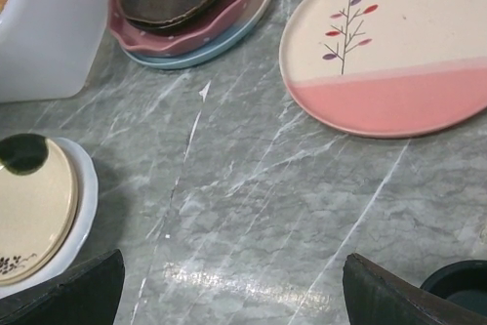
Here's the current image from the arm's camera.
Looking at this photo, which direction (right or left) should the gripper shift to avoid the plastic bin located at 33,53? Right
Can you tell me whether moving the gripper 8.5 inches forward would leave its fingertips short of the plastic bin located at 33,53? Yes
